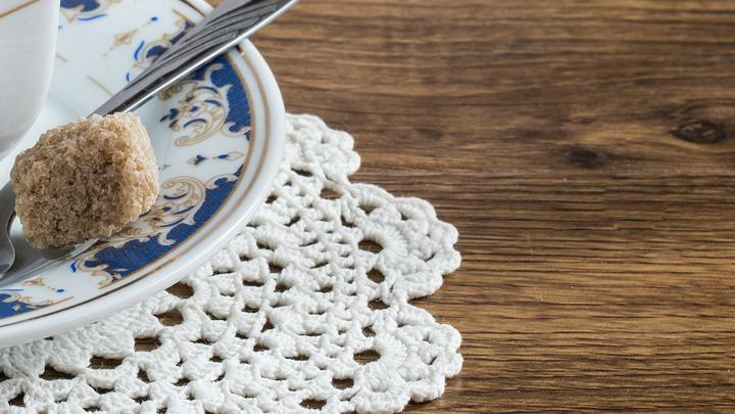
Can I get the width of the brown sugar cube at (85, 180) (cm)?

2.0

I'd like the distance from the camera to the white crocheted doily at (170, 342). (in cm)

33.3

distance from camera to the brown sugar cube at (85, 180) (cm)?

32.6

